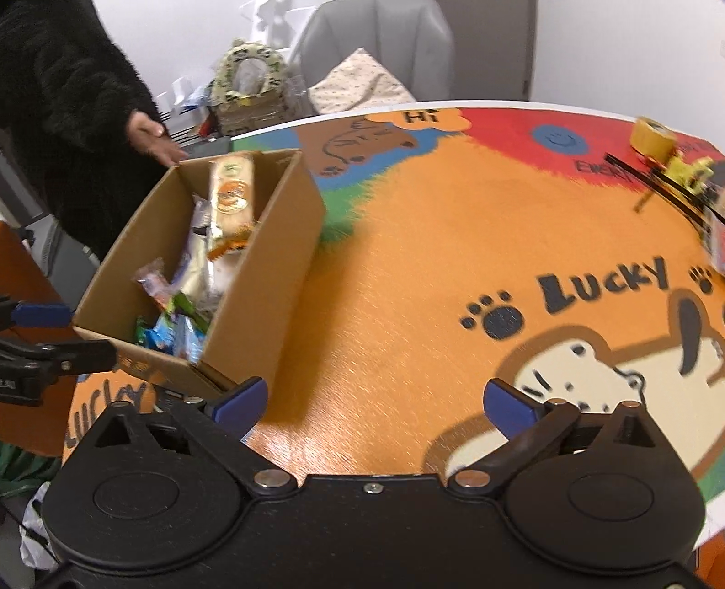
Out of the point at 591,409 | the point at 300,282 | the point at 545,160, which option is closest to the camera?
the point at 591,409

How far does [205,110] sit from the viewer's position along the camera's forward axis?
1783 mm

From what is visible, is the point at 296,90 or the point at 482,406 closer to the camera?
the point at 482,406

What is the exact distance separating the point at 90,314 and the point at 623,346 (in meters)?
0.46

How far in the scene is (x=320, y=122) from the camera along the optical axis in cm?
51.7

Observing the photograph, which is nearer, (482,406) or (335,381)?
(482,406)

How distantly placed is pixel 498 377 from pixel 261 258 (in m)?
0.19

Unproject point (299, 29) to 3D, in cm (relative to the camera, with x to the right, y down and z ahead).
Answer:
(-33.8, -136.2, 134.2)

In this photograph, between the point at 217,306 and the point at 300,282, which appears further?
the point at 300,282

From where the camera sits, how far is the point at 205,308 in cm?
25.9

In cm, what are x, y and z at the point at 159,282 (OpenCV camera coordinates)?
(-18.9, -1.2, 27.8)

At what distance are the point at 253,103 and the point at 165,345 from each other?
5.467ft

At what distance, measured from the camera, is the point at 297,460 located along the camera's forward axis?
22.6cm

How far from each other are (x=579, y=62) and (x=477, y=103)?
1.13 m

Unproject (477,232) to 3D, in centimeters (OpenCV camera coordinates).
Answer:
(11.4, -6.3, 32.5)

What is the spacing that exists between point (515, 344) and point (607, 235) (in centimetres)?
18.4

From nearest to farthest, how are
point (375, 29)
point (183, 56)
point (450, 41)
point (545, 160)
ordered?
point (545, 160)
point (450, 41)
point (375, 29)
point (183, 56)

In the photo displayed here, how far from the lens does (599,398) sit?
8.33 inches

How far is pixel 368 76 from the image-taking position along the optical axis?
0.88m

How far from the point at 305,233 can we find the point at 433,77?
0.84 metres

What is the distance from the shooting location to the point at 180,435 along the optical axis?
7.4cm

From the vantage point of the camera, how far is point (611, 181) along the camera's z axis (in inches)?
13.74

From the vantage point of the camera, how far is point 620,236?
11.65 inches
